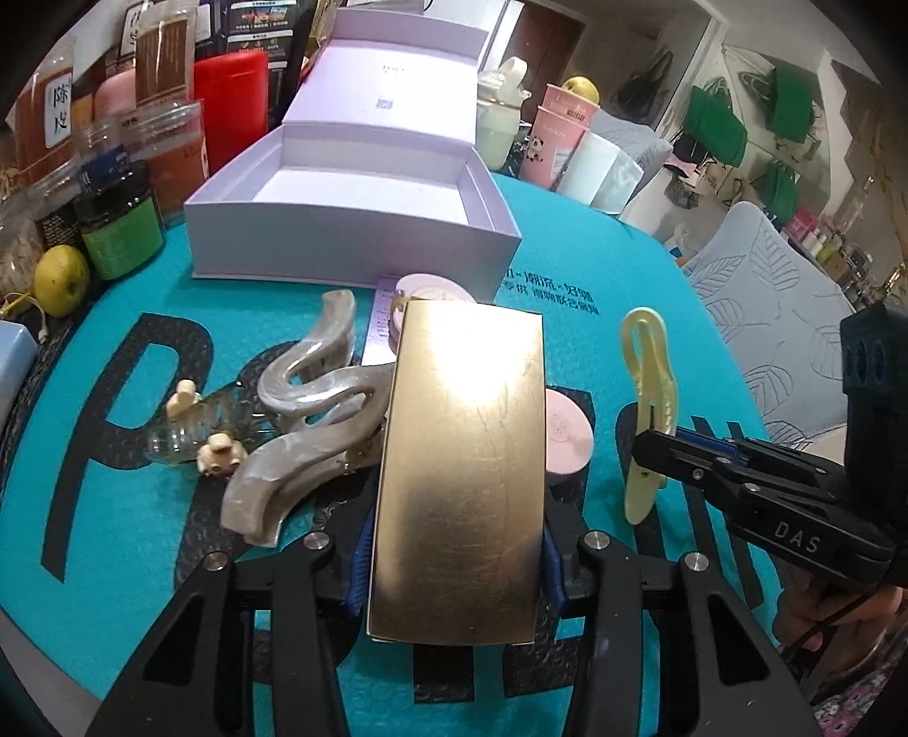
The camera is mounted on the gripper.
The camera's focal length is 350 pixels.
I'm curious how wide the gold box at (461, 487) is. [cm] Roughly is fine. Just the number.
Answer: 4
